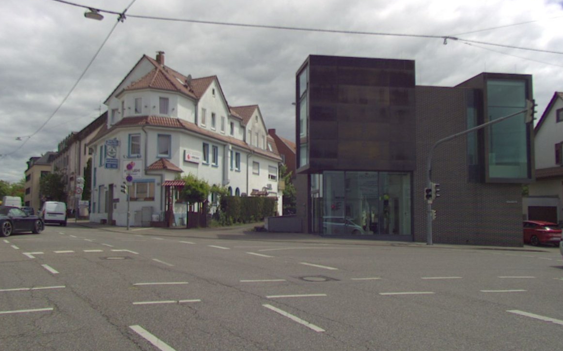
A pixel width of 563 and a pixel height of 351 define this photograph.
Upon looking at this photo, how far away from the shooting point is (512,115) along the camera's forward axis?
21.0 meters

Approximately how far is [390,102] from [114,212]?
22.5 metres

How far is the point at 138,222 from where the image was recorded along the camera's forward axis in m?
34.5

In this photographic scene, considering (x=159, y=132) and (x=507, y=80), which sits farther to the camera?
(x=159, y=132)

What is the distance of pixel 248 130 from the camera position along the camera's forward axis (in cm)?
4942

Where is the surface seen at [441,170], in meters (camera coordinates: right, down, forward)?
(8.98, -0.25, 27.99)

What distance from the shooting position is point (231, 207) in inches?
1435

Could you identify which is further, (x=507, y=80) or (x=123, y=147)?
(x=123, y=147)

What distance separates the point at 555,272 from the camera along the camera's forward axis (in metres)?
12.3

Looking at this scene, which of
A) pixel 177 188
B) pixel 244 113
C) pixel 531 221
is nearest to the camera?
pixel 531 221

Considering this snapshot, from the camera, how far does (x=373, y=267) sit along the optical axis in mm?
11850

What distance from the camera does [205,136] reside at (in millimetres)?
39374

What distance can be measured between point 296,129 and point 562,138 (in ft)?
64.3

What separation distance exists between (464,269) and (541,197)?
2679cm

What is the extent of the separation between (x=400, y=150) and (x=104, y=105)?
25683 millimetres

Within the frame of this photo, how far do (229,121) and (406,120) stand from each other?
72.4 ft

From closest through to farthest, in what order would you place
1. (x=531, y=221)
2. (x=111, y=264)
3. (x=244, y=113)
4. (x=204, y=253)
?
(x=111, y=264) → (x=204, y=253) → (x=531, y=221) → (x=244, y=113)

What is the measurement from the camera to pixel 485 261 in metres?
14.5

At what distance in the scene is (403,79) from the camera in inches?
1083

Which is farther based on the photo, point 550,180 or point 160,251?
point 550,180

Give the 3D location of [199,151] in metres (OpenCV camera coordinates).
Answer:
(-6.79, -1.97, 39.41)

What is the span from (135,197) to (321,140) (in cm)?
1621

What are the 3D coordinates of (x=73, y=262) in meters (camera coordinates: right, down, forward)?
(-4.74, 1.93, 10.74)
